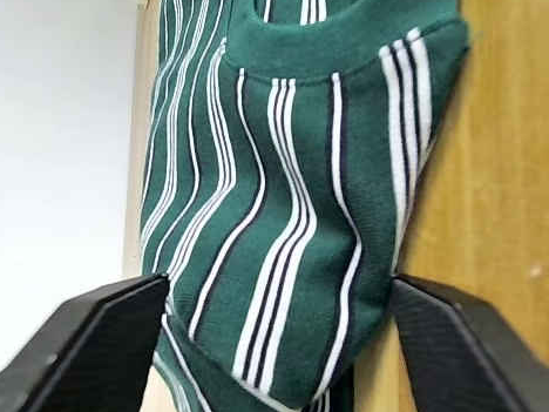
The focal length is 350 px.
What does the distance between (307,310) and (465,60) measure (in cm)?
7.3

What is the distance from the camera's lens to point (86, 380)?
0.194 ft

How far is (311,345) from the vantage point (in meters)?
0.095

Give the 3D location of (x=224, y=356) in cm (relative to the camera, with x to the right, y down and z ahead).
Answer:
(-1.5, 4.6, 10.5)

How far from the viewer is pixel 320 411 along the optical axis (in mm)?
104

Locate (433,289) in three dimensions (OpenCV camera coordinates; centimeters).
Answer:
(3.7, 2.0, 8.2)

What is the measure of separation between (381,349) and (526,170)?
2.21 inches

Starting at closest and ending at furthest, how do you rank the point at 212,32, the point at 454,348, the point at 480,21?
the point at 454,348 → the point at 480,21 → the point at 212,32

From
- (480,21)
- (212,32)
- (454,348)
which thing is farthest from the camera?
(212,32)

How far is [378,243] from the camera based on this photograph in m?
0.094

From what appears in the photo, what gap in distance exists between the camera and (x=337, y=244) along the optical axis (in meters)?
0.100

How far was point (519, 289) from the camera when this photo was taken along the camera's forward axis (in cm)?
7.2

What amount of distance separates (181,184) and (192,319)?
103 mm

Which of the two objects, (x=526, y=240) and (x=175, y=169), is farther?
(x=175, y=169)

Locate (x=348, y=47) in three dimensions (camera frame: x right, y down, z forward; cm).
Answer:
(2.0, -4.2, 10.0)

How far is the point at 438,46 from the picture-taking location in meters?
0.087

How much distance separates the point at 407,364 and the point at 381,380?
1.5cm

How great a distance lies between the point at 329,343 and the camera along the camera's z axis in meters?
0.094

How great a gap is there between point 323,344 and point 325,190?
0.142 ft

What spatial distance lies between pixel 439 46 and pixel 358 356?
0.275 feet

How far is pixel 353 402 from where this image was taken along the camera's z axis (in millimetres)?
102

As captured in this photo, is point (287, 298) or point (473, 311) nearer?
point (473, 311)
